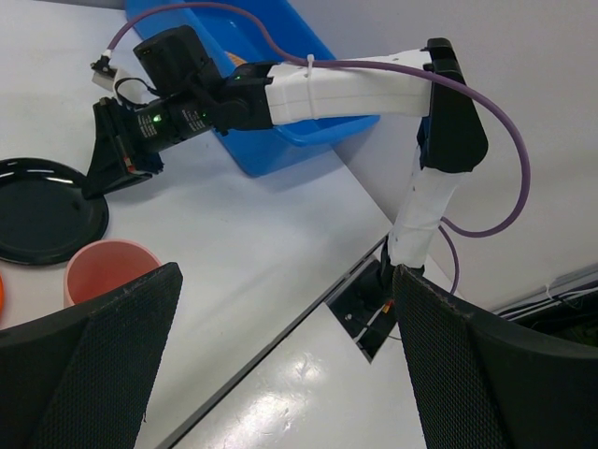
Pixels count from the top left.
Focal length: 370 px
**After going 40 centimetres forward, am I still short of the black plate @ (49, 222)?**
no

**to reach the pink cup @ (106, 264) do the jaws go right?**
no

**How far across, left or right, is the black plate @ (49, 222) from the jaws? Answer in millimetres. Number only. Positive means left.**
297

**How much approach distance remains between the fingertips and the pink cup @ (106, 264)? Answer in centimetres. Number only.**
12.2

